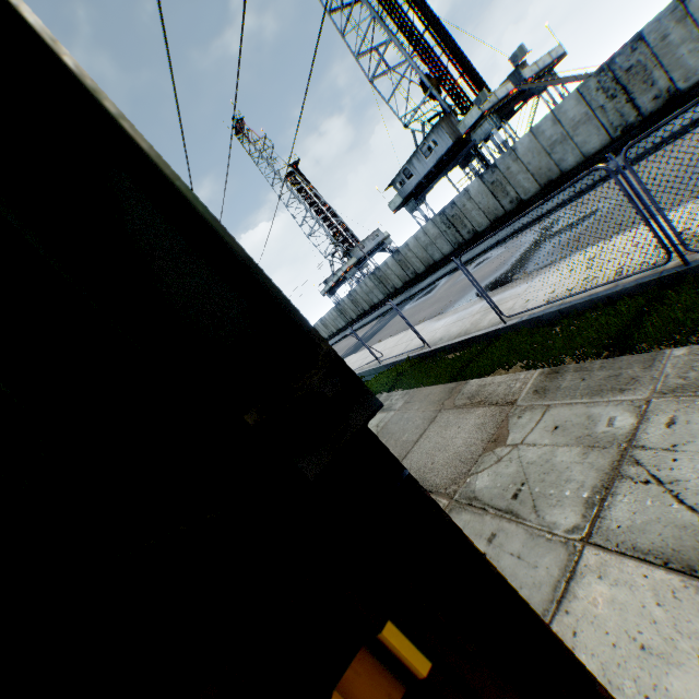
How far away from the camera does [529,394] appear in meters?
5.88

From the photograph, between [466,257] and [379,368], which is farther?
[466,257]

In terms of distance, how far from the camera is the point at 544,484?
4203 mm

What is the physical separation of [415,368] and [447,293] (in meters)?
8.76

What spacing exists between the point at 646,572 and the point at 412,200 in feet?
108

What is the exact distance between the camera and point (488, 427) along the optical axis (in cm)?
595

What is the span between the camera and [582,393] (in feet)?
16.4

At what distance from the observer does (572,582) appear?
3137mm

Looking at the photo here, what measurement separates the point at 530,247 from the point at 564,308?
8.03 m

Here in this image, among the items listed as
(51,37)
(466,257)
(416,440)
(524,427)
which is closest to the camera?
(51,37)

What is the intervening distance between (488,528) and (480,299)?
970 centimetres

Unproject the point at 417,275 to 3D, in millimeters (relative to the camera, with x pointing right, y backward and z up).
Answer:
(5939, -30406, 6414)

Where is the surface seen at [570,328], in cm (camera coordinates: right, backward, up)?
(447, -706, 43)

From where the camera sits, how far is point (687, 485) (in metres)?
3.11

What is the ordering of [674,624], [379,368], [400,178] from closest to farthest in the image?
[674,624]
[379,368]
[400,178]

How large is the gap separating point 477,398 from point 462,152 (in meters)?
25.0

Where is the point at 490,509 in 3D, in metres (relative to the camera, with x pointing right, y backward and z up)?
(1.81, -4.48, -2.05)

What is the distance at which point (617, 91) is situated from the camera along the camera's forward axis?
14.7 m

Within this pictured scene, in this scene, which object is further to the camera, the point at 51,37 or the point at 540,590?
the point at 540,590

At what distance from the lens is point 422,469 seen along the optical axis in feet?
20.9

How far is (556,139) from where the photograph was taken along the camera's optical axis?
17.2 m

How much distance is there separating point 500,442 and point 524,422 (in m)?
0.49
